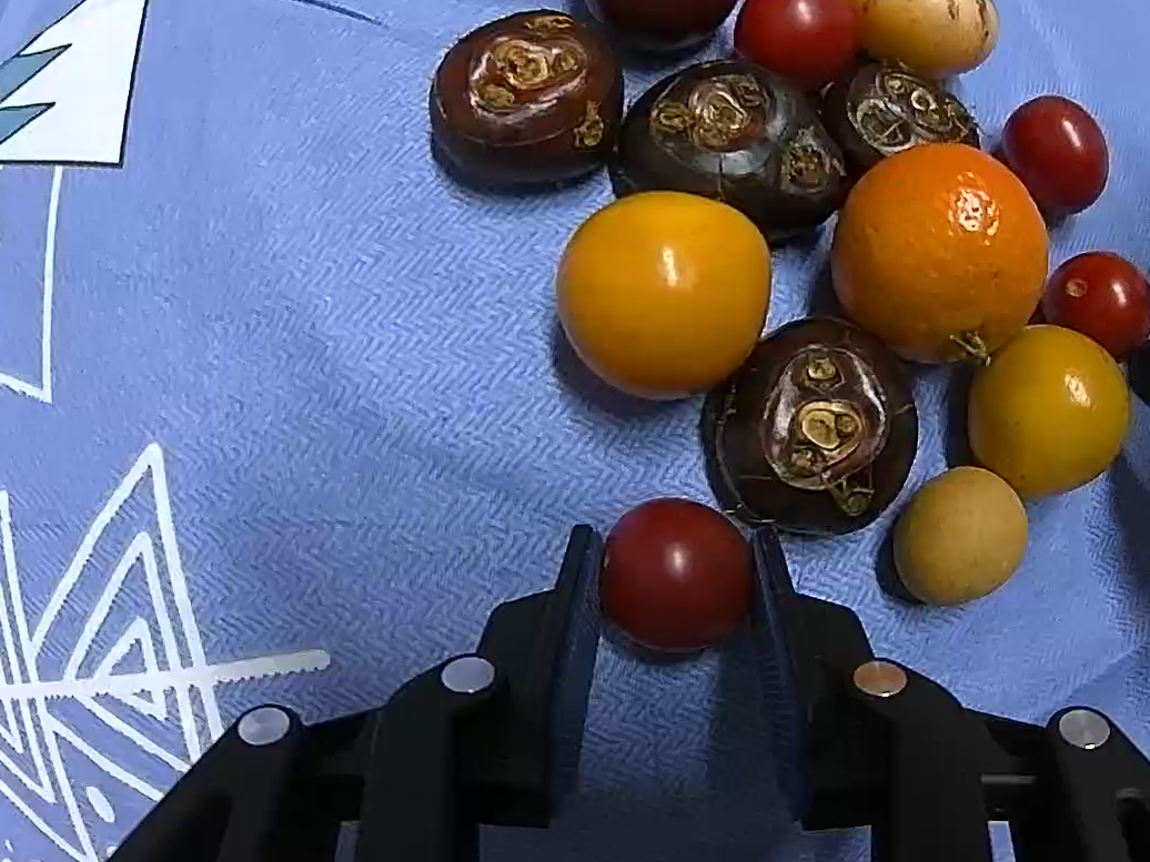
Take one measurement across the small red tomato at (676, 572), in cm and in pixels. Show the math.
Actual span ≈ 2.8 cm
Edge pixels: (667, 654), (686, 499)
Span in the image = √((686 − 667)² + (654 − 499)²) = 156 px
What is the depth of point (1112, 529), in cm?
15.0
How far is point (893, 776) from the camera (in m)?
0.06
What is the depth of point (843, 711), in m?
0.08
